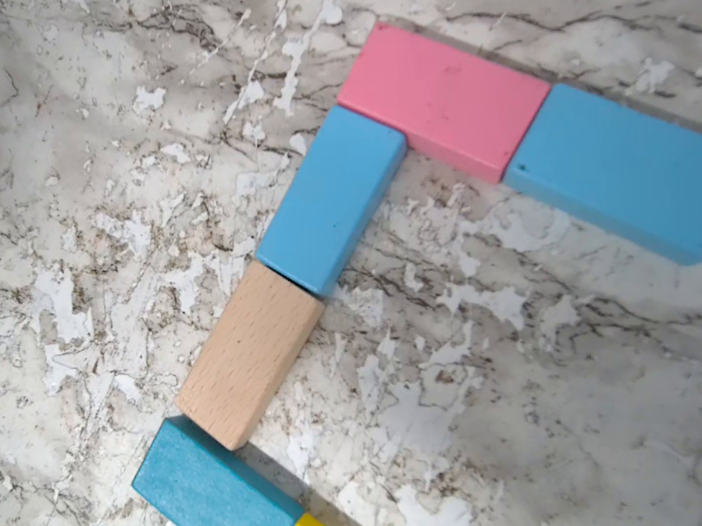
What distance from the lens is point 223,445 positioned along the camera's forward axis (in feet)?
0.59

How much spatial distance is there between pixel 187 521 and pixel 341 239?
0.359 ft

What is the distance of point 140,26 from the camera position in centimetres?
23.0

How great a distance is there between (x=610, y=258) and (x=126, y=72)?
0.20 metres

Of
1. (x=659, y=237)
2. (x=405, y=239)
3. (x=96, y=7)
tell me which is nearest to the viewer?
(x=659, y=237)

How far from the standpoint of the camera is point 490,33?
207 millimetres

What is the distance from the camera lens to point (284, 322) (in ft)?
0.60

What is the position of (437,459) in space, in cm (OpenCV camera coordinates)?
(2.8, 6.3, 18.4)

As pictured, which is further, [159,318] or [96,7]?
[96,7]

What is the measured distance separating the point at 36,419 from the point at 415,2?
0.22 meters

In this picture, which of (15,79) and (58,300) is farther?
(15,79)

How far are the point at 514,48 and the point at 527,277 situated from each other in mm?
73

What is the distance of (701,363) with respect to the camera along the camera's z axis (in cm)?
18.1

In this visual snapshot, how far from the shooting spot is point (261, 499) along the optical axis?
174 mm

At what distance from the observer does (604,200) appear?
0.18m

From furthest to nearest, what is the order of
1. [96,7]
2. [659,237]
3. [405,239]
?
[96,7], [405,239], [659,237]

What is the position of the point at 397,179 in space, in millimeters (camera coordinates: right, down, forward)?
(14, -27, 203)

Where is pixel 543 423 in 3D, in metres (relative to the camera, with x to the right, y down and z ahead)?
(0.059, 0.049, 0.183)

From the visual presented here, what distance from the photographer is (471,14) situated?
0.21m

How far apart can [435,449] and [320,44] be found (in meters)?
0.15

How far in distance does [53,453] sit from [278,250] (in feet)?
0.43

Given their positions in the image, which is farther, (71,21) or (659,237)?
(71,21)

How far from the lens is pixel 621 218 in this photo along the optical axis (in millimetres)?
177
